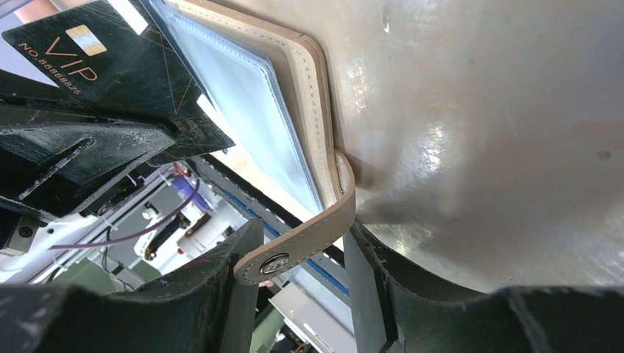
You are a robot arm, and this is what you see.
Question: Is the black VIP credit card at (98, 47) found on the right side of the jaws from the camera's view? Reply YES or NO.
Answer: NO

Question: how far away is the black VIP credit card from the camera in this shot
No need to be exact. Spell it out.
Answer: five inches

